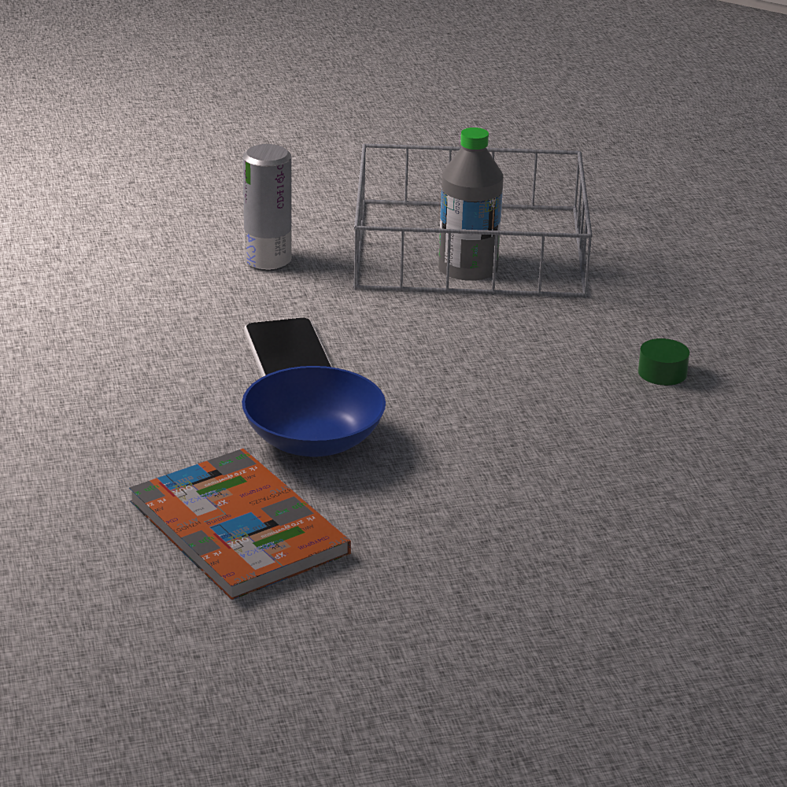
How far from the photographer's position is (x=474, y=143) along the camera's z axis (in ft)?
6.96

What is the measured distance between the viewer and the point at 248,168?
2135 mm

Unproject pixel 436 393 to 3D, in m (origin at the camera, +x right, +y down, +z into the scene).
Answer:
(0.043, 0.000, 1.975)

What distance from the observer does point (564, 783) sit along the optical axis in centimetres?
148.8

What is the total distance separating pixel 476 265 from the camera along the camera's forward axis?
2178mm

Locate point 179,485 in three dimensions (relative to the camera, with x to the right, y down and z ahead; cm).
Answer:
(-19.5, 8.4, 179.4)

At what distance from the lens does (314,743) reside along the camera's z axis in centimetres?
152.0

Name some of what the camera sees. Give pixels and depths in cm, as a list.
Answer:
- can (267, 207): 215.0 cm
- cap (663, 361): 198.8 cm

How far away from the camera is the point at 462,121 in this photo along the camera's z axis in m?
2.57

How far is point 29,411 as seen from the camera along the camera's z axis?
192.6cm

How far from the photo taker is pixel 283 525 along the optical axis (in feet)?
5.72

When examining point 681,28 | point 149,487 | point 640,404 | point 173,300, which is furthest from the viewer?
point 681,28

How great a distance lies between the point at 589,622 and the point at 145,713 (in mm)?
384

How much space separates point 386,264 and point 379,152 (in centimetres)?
30.7

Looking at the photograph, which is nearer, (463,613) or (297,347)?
(463,613)

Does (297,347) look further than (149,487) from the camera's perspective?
Yes

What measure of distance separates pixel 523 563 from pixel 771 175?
0.91 metres

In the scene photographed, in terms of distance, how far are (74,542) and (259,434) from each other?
0.698 feet
